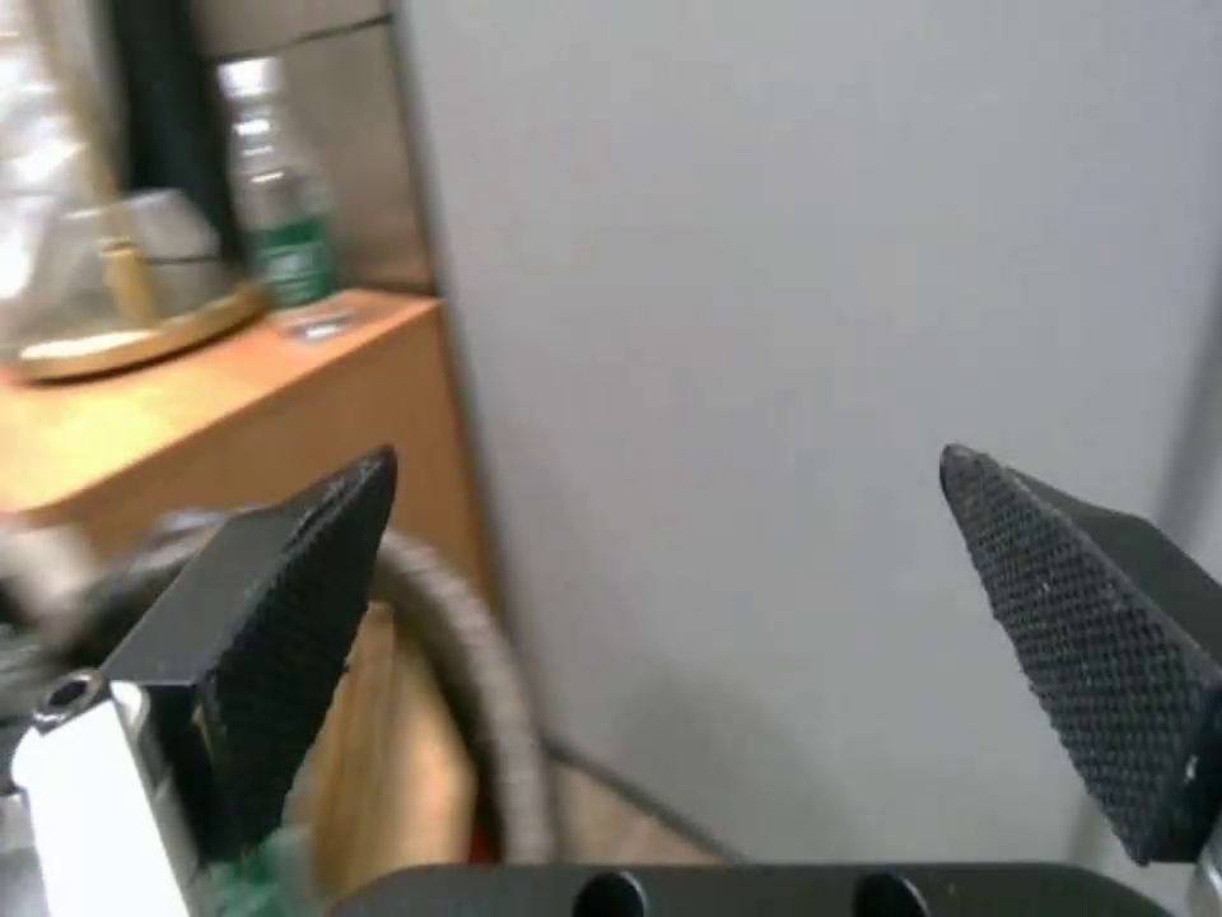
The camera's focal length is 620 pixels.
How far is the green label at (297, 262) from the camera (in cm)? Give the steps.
Physical size ≈ 6.4 cm
Endpoints: (259, 272), (330, 254)
Size in pixels = √((330 - 259)² + (272 - 254)²) = 73 px
Distance = focal length · physical size / size in pixels = 620 · 6.4 / 73 = 54.4 cm
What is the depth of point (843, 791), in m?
0.46
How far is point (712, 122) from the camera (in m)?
0.33
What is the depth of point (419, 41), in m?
0.43
